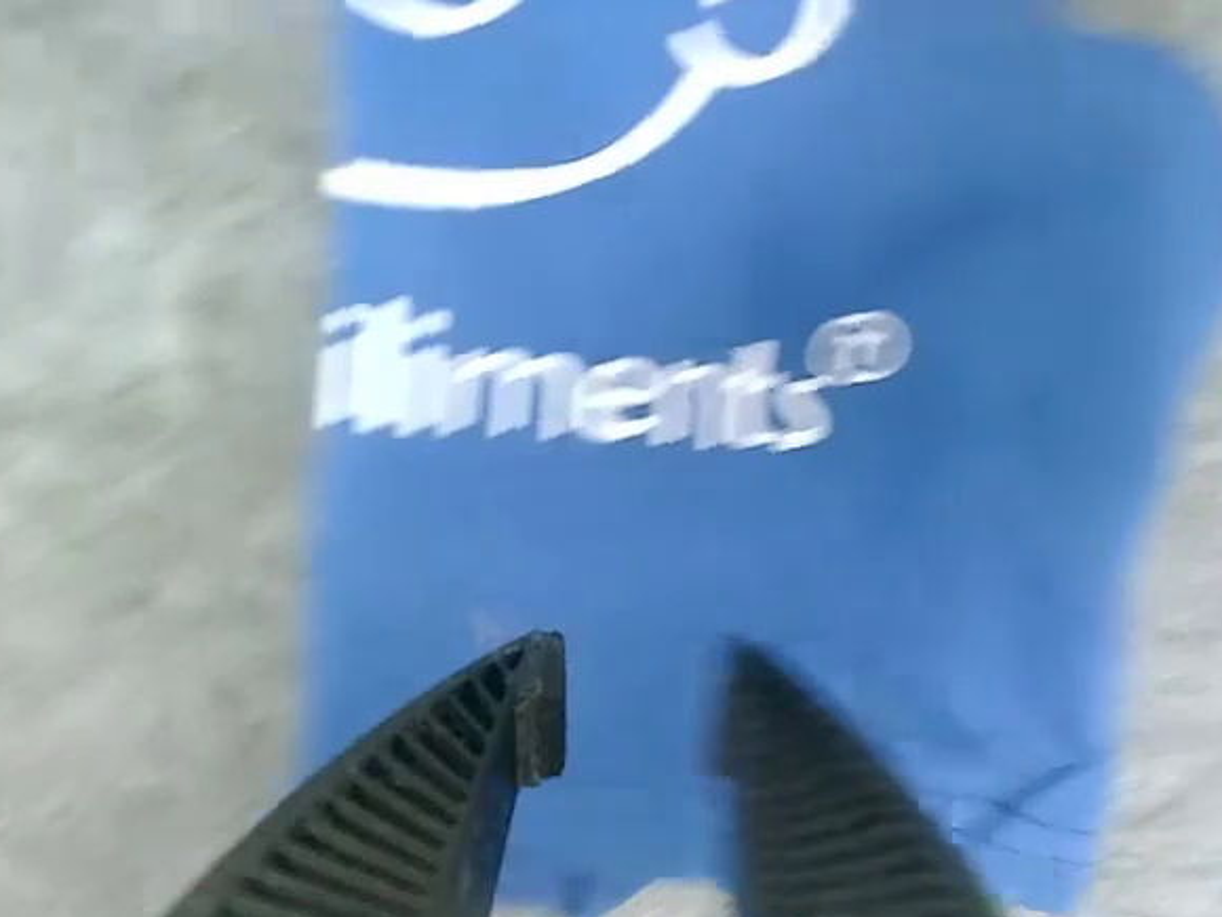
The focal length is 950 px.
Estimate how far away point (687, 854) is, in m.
0.19
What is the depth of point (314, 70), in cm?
16.1
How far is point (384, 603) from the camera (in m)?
0.19
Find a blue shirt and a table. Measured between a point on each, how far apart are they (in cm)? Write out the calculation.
Blue shirt: at (784, 530), depth ≈ 18.7 cm
Table: at (112, 422), depth ≈ 17.2 cm
Difference across the image ≈ 12.5 cm
Depth difference = 18.7 − 17.2 = 1.5 cm
Distance = √(difference across the image² + depth difference²) = √(12.5² + 1.5²) = 12.6 cm
